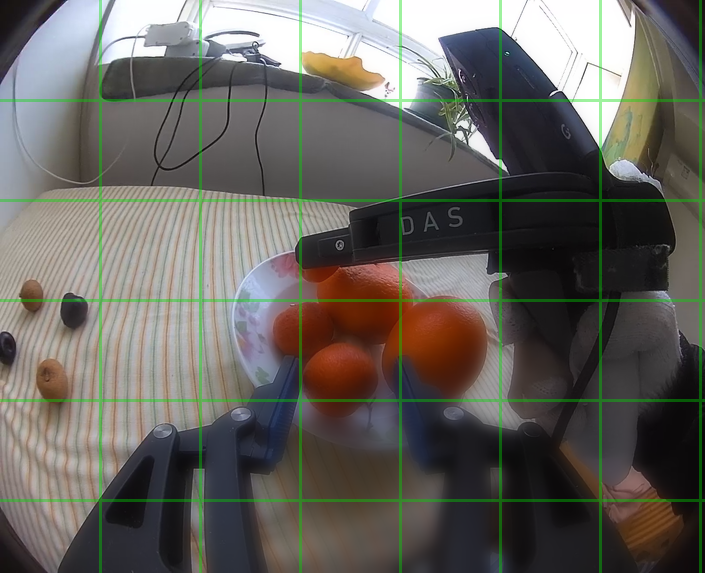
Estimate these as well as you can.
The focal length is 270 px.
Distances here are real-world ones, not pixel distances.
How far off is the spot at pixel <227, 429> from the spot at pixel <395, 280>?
14.6 cm.
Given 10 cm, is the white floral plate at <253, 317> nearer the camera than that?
No.
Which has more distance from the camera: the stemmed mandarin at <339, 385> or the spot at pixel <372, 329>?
The spot at pixel <372, 329>.
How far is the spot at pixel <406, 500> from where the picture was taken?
12.7 cm.
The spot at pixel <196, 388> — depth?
13.8 cm.
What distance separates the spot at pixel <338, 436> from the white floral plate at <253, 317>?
9.1 cm.
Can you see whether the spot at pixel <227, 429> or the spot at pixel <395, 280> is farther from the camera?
The spot at pixel <395, 280>.
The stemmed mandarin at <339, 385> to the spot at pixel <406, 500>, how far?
9.2 cm.
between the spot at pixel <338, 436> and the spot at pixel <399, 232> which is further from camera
The spot at pixel <338, 436>.
